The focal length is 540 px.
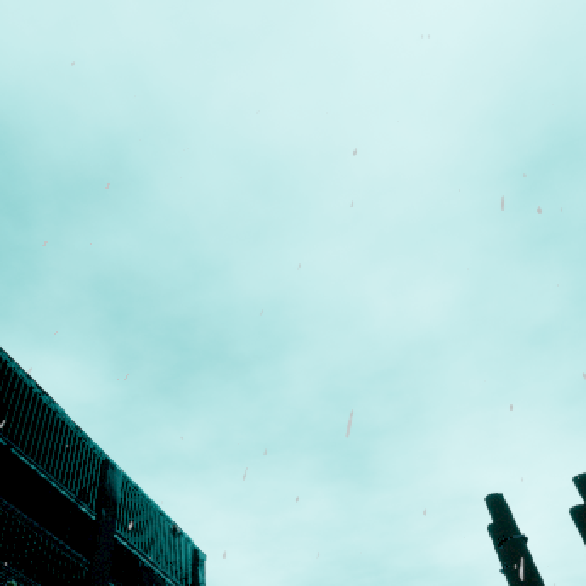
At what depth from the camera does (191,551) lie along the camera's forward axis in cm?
2329

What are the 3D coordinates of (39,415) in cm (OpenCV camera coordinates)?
(-798, 384, 1603)

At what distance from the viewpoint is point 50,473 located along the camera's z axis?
15.4 meters

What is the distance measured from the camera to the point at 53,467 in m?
15.7

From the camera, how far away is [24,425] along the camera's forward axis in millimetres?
15096

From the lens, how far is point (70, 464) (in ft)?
54.5

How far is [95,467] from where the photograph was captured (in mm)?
18037

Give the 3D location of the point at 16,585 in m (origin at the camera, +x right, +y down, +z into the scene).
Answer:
(-6.92, 7.31, 11.94)

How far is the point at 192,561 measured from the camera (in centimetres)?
2307

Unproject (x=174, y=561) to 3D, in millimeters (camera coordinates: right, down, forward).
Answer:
(-4995, 11465, 21264)

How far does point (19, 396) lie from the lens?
15398 millimetres

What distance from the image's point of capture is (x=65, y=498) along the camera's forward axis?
15768 mm
